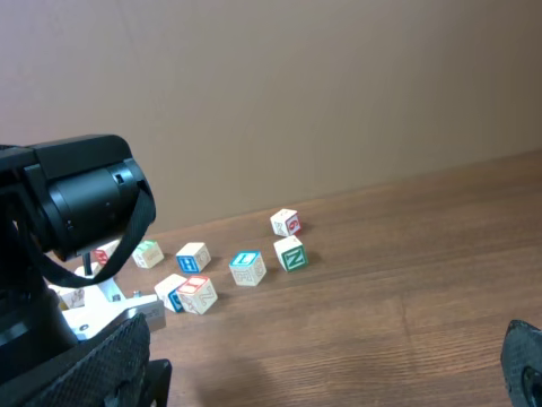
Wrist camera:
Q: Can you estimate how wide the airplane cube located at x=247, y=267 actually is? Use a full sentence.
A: To fit around the airplane cube located at x=247, y=267, the fingers should spread 1.5 inches.
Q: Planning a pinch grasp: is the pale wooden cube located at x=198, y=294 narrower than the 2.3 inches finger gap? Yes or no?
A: yes
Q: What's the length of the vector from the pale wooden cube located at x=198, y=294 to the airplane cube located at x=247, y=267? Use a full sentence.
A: The distance from the pale wooden cube located at x=198, y=294 to the airplane cube located at x=247, y=267 is 2.5 inches.
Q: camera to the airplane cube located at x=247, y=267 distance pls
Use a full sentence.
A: The airplane cube located at x=247, y=267 is at a depth of 17.1 inches.
